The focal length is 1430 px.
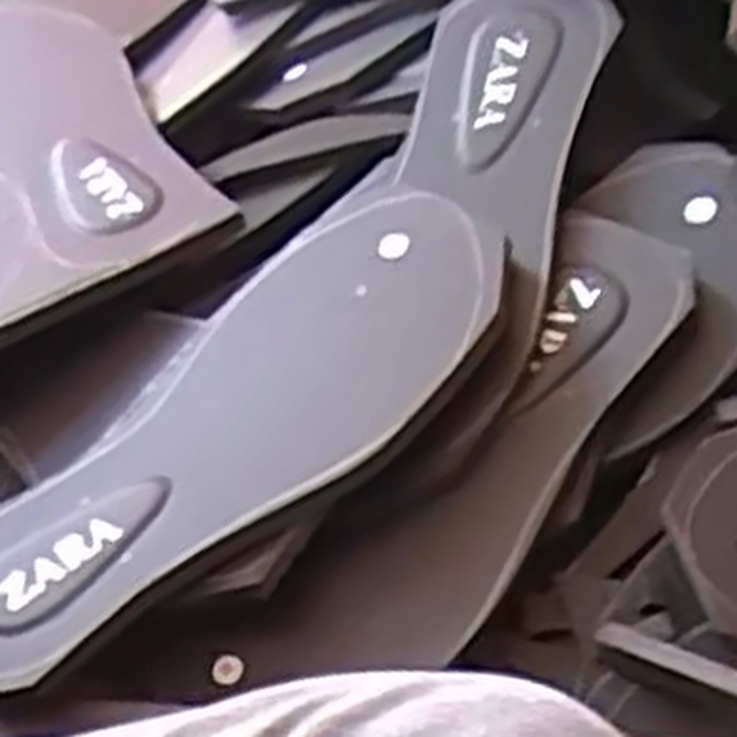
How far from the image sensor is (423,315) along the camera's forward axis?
1.757ft

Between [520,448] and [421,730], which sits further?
[520,448]

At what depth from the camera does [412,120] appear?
0.609m

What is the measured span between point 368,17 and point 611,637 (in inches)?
12.35

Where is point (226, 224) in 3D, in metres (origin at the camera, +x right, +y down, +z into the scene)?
(-0.059, -0.060, 0.593)

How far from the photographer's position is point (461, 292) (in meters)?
0.528

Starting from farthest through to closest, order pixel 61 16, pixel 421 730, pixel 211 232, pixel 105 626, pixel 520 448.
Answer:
pixel 61 16 → pixel 211 232 → pixel 520 448 → pixel 105 626 → pixel 421 730

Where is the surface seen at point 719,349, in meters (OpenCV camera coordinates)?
(0.128, -0.007, 0.529)

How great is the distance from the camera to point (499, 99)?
58.1cm

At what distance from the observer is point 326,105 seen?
25.44 inches

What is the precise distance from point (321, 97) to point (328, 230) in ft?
0.330

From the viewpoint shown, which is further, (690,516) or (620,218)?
(620,218)

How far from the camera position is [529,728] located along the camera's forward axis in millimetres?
358

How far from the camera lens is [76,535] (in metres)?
0.500

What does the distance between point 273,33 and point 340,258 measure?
0.167 metres

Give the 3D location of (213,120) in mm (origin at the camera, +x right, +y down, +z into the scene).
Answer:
(-75, -119, 683)

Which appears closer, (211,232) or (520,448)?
(520,448)

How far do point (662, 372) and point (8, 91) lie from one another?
362mm

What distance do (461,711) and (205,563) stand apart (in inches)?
5.81

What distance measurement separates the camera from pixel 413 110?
60.9cm

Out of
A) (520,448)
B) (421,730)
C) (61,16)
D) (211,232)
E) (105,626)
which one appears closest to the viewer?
(421,730)

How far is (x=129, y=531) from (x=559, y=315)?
0.179 meters

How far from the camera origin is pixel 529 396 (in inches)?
20.93
